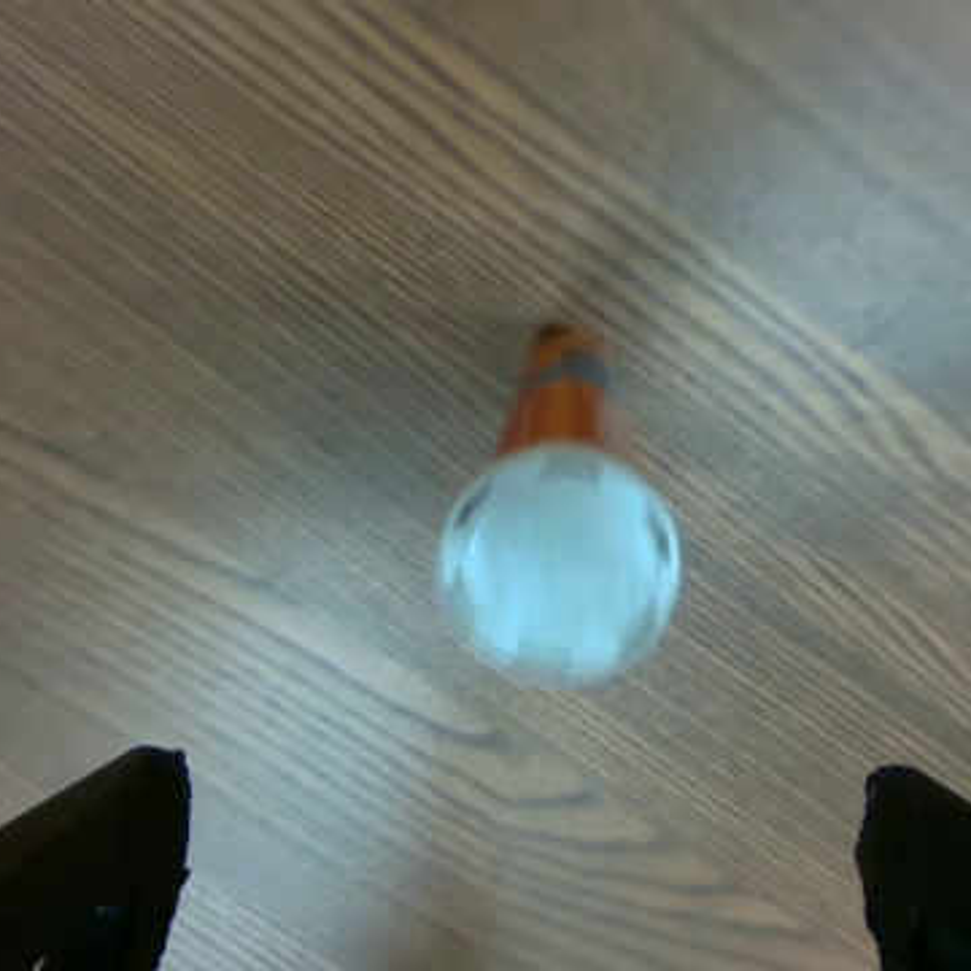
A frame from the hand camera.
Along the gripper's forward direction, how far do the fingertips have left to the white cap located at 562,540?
roughly 33mm
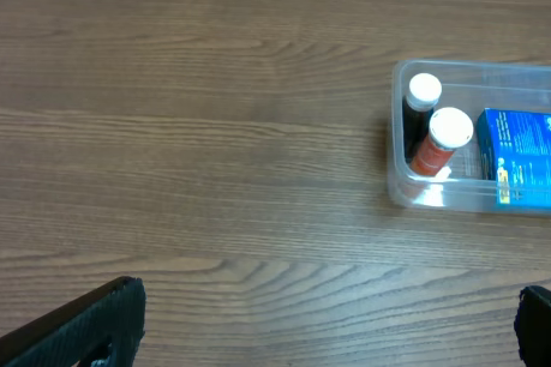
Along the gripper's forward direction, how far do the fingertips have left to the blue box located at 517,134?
roughly 325mm
